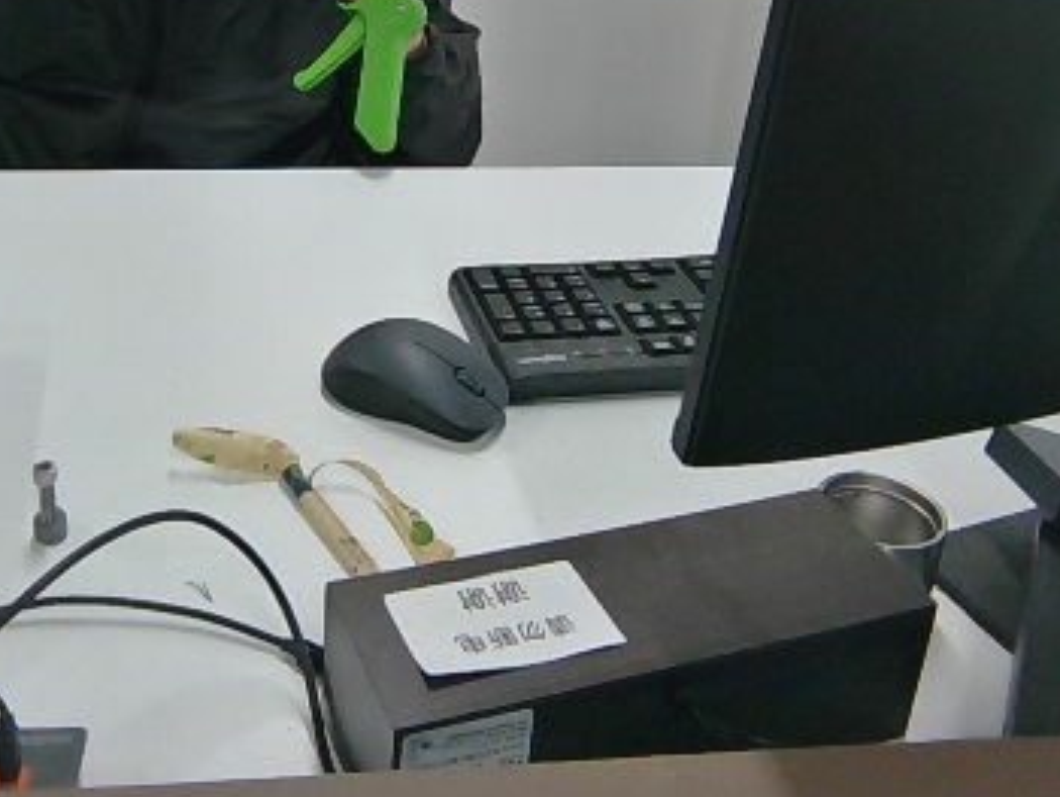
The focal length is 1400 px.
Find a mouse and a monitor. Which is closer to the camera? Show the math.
Mouse: at (404, 371), depth ≈ 76.5 cm
Monitor: at (1049, 22), depth ≈ 45.4 cm
Depths: 45.4 < 76.5
Closer: monitor
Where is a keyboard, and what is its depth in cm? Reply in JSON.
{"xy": [573, 331], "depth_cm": 82.9}
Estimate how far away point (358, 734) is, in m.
0.519
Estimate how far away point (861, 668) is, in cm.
54.5
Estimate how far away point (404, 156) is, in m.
1.280
